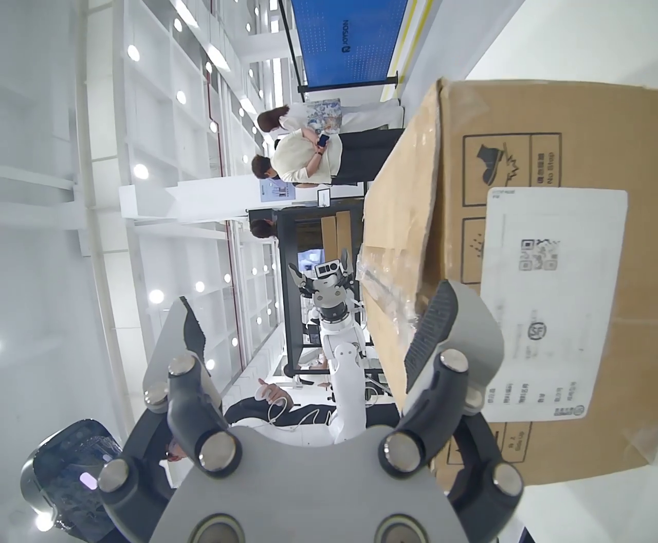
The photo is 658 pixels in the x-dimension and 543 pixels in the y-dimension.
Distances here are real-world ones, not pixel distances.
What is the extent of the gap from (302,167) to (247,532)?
83.35 inches

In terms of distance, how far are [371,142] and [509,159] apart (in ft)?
7.031

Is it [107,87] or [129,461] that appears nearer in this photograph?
[129,461]

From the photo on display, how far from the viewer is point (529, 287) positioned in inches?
5.38

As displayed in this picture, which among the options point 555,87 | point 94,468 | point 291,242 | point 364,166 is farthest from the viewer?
point 364,166

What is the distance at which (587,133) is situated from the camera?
11.9 cm

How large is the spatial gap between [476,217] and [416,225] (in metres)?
0.033

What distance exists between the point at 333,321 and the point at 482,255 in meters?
0.441

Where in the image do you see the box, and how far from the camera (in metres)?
[514,155], 0.123 metres

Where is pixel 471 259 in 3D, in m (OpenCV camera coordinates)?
(0.078, -0.005, 0.135)

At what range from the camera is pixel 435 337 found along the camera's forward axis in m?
0.083

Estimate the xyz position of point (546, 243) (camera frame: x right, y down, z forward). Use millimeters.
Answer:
(118, -13, 131)

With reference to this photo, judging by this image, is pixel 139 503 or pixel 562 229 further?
pixel 562 229

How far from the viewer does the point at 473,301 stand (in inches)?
3.31

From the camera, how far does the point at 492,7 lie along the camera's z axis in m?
1.079

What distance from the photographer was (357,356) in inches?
22.13

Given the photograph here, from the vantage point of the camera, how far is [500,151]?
0.123m

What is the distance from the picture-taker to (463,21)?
1.352 meters
